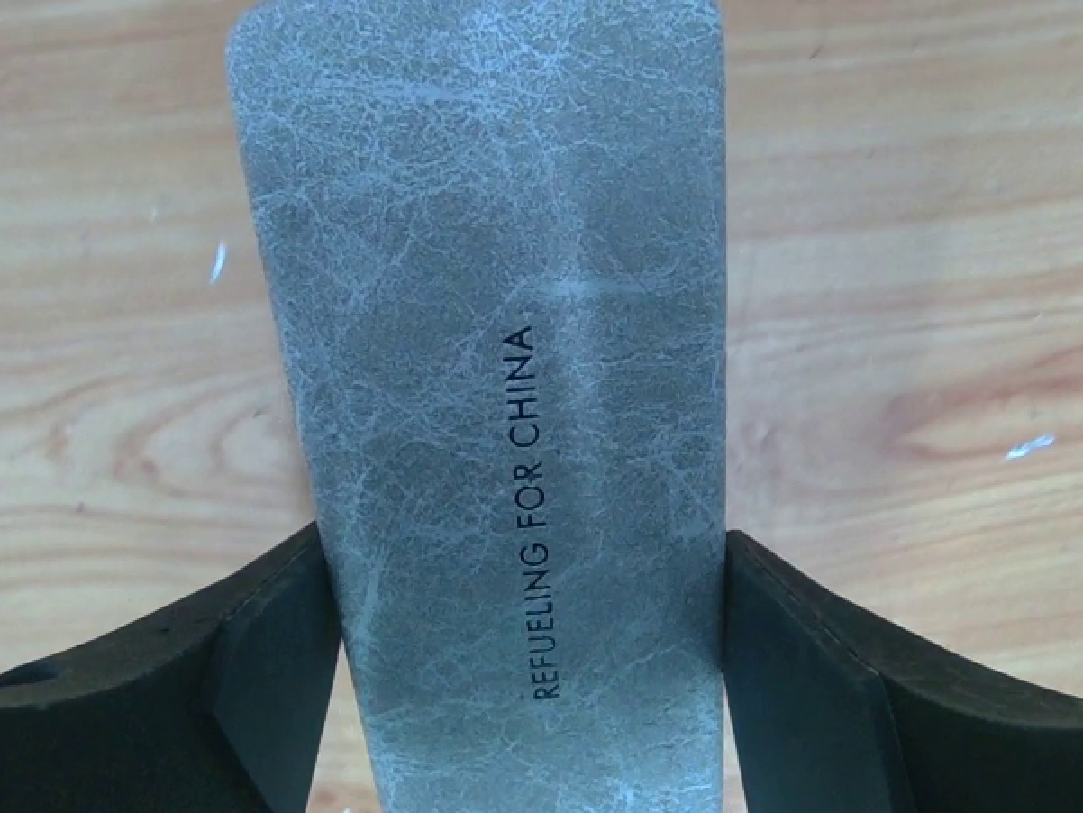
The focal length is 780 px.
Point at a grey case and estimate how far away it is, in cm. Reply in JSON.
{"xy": [480, 136], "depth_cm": 10.0}
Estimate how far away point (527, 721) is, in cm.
13.7
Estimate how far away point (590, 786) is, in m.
0.143
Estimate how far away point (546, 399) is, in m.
0.115
